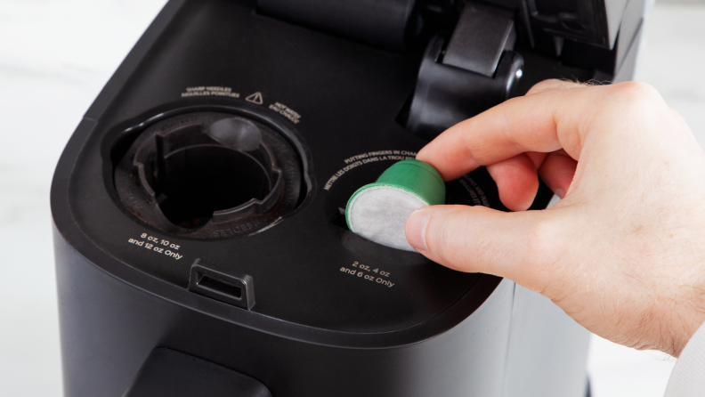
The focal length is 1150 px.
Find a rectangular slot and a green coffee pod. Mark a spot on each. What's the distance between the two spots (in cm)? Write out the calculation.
Rectangular slot: at (219, 287), depth ≈ 36.9 cm
Green coffee pod: at (393, 202), depth ≈ 37.7 cm
Gap in the image plane ≈ 6.2 cm
Depth gap = 37.7 − 36.9 = 0.8 cm
Distance = √(gap in the image plane² + depth gap²) = √(6.2² + 0.8²) = 6.3 cm
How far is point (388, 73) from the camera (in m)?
0.449
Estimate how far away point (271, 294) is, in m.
0.371
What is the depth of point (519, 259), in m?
0.344
